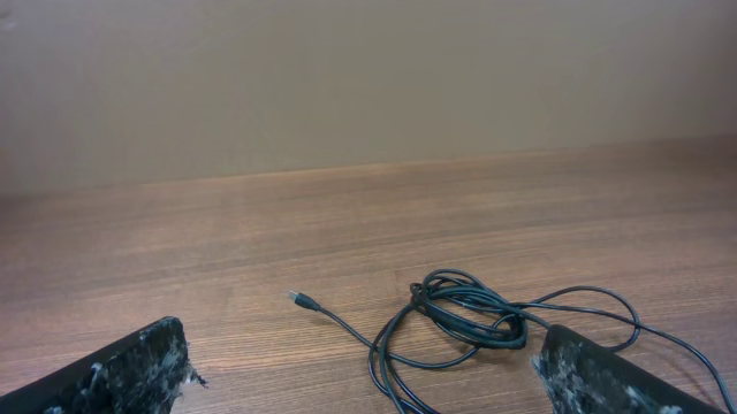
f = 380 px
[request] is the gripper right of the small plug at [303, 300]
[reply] Yep.
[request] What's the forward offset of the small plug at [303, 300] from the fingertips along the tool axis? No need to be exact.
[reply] 195 millimetres.
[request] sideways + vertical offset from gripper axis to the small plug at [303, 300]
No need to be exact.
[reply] Left by 59 millimetres, then down by 151 millimetres.
